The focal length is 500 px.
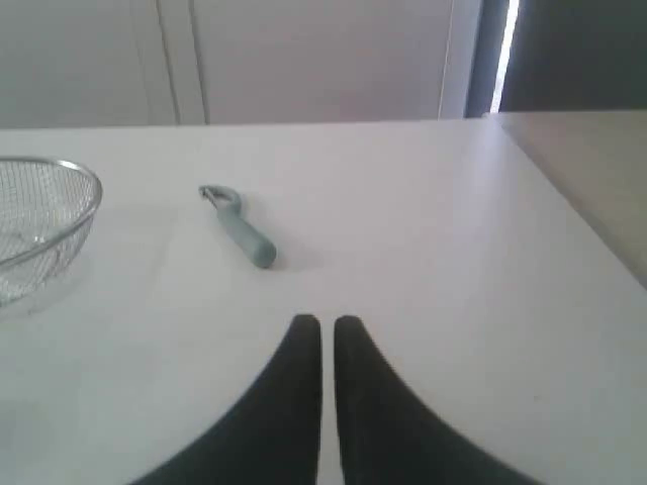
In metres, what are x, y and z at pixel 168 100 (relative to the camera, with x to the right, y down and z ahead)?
(-0.306, -0.241, 0.994)

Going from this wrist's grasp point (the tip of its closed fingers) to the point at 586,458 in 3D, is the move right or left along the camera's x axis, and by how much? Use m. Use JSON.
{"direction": "right", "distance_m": 0.146}

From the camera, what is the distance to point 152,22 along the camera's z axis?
0.92 meters

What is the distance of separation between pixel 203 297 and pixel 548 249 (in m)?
0.30

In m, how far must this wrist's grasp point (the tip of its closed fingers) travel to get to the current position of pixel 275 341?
0.24

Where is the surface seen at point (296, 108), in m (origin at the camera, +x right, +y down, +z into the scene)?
(-0.052, -0.230, 1.014)

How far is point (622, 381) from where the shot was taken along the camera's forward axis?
1.064 feet

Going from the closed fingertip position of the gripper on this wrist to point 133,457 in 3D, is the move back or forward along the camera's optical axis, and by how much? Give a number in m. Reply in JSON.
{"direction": "forward", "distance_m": 0.163}

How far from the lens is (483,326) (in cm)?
36.7

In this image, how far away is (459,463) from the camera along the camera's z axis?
61 millimetres

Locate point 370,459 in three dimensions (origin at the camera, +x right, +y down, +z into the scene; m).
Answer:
(0.006, 0.030, 0.063)

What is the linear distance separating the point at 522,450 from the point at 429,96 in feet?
2.73

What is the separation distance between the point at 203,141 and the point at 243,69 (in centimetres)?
36.0

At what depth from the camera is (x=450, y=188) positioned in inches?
21.52

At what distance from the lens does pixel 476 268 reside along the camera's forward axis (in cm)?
42.6

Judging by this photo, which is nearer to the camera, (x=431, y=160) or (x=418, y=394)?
(x=418, y=394)

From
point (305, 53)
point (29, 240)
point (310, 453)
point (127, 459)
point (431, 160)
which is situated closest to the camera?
point (310, 453)

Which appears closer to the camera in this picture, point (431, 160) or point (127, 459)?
point (127, 459)

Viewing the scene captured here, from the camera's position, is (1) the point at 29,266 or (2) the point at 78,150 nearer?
(1) the point at 29,266

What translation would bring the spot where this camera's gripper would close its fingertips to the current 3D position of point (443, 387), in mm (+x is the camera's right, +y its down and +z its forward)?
(76, 73, 201)

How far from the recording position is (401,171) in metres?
0.58

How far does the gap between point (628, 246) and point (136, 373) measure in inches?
16.81

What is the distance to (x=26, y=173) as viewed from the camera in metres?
0.47

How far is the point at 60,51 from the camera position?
0.94m

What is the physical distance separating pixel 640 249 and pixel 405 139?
0.30m

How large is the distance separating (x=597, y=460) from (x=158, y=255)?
0.36 metres

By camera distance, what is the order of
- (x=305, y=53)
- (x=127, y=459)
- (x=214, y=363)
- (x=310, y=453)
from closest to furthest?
(x=310, y=453), (x=127, y=459), (x=214, y=363), (x=305, y=53)
